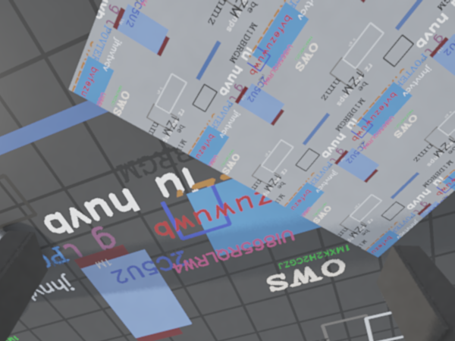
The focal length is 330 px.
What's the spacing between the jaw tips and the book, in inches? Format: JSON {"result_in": 4.2}
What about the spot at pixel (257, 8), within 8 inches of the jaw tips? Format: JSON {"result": true}
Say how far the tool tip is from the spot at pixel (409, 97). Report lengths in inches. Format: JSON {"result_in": 5.5}
